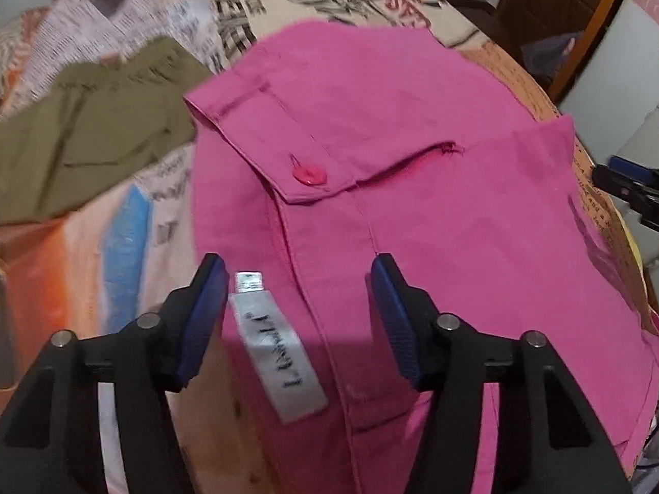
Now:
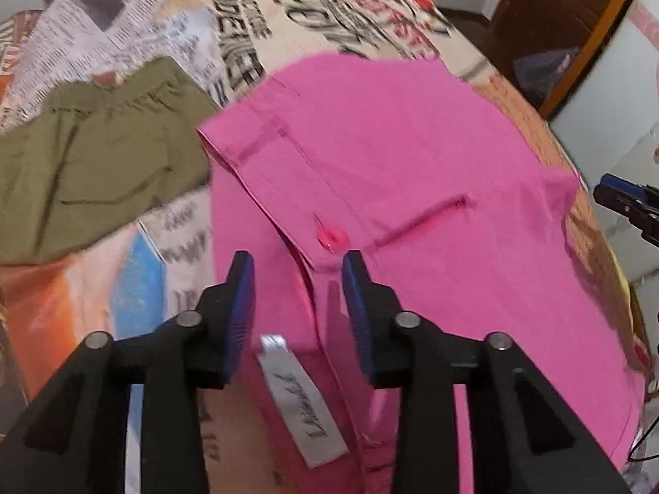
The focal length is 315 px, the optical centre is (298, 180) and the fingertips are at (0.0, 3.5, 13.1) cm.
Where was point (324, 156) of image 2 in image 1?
[304, 107]
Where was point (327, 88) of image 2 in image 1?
[310, 46]
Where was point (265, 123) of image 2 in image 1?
[246, 82]
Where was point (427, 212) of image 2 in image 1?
[410, 155]
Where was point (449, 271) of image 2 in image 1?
[438, 213]
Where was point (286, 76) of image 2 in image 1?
[269, 42]
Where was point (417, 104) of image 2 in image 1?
[402, 61]
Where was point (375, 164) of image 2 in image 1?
[355, 110]
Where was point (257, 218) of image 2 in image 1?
[236, 162]
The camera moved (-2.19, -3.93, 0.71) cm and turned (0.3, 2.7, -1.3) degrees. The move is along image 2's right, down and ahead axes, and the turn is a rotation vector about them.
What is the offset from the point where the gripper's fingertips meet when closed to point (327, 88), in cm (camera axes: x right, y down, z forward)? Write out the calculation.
In image 1: (310, 46)
Lens distortion: too large to triangulate
Depth by eye: about 24.7 cm
Right of the camera: about 2.3 cm
Down from the camera: about -7.5 cm
Offset = (right, down, depth) - fingertips = (2.3, -7.5, 24.7) - (0.0, 3.5, 13.1) = (2.3, -11.0, 11.6) cm
Between the fingers? no
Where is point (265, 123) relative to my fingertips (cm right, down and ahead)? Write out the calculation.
In image 1: (246, 82)
Lens distortion: too large to triangulate
Depth by eye: about 22.4 cm
Right of the camera = (x - centre x) * depth / focal length = (265 - 298) * 22.4 / 315 = -2.3 cm
Down from the camera = (y - centre y) * depth / focal length = (123 - 180) * 22.4 / 315 = -4.1 cm
Offset = (right, down, depth) - fingertips = (-2.3, -4.1, 22.4) - (0.0, 3.5, 13.1) = (-2.3, -7.6, 9.3) cm
Between the fingers? no
